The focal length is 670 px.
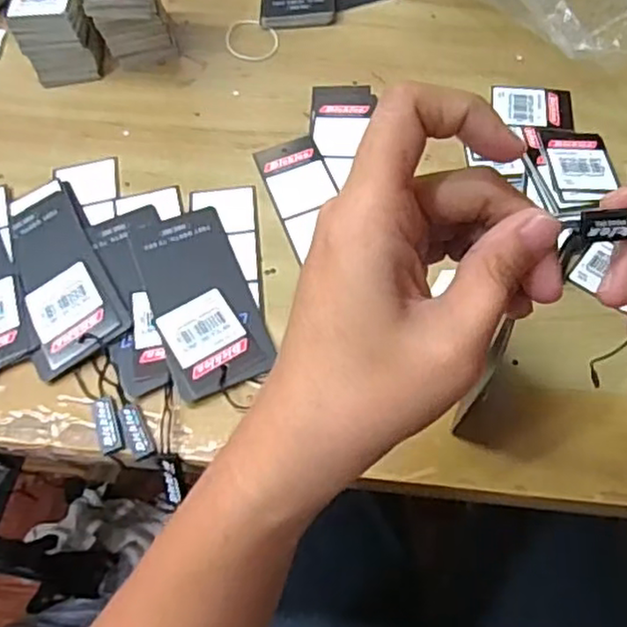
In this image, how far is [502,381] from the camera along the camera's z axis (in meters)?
0.32

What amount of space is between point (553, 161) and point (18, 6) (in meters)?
0.34

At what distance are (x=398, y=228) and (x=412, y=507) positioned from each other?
0.42 metres

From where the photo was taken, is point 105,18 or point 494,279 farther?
point 105,18

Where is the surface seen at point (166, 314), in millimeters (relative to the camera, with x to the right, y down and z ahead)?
(-73, -1, 355)

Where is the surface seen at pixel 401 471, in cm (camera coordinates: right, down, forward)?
(4.0, 7.0, 30.8)

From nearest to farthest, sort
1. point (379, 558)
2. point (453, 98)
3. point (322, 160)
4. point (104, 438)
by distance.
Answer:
point (453, 98) → point (104, 438) → point (322, 160) → point (379, 558)

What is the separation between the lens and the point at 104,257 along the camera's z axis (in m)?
0.38

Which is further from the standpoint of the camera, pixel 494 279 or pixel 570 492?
pixel 570 492

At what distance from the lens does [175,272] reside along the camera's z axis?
1.207ft

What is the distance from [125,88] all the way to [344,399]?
34.8cm

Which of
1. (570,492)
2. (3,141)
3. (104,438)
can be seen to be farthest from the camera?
(3,141)

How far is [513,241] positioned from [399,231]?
1.37 inches

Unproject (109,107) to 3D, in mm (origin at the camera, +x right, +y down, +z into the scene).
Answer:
(-131, -135, 443)

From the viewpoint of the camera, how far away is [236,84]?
43.9 cm

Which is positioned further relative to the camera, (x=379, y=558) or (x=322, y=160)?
(x=379, y=558)

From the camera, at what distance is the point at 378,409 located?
0.579 feet

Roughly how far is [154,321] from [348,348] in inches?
7.87

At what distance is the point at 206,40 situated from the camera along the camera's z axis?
1.518 ft

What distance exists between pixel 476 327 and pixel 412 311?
1.8cm

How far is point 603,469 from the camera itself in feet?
0.98

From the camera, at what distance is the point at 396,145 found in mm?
169

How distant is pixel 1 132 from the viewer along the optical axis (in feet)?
1.45
